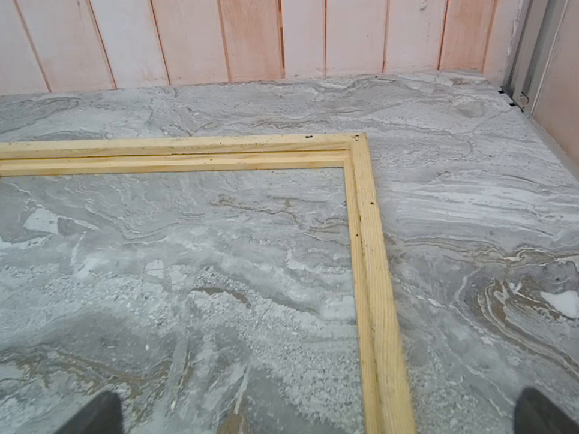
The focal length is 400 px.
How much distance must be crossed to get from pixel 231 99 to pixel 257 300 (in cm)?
25.6

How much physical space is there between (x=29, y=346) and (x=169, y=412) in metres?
0.095

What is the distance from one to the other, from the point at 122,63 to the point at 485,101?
40.6 cm

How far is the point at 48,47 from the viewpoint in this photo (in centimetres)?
45.5

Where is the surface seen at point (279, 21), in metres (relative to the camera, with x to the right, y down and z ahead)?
(-0.011, -0.204, 0.433)

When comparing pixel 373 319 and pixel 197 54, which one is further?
pixel 197 54

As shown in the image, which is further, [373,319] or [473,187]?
[473,187]

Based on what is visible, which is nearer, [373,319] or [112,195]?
[373,319]

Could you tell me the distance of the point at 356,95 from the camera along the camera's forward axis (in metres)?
0.425

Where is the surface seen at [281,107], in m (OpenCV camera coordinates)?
(-0.008, -0.110, 0.418)

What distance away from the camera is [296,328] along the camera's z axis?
23.3 cm

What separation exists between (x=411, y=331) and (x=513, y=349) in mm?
54

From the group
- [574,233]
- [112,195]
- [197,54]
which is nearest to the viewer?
[574,233]

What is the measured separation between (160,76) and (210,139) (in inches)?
7.11

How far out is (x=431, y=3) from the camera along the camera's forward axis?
0.417 meters

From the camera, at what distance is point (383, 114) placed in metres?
0.393

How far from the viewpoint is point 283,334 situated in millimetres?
231

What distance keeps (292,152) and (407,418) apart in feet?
0.702

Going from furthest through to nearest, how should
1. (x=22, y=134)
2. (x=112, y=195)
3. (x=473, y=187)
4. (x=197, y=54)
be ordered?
(x=197, y=54) > (x=22, y=134) > (x=112, y=195) > (x=473, y=187)

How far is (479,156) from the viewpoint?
0.334 m

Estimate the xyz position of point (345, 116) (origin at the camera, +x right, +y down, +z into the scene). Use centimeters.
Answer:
(5.6, -9.6, 39.6)

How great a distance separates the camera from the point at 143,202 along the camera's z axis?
0.322m

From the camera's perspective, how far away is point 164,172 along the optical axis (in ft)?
1.140
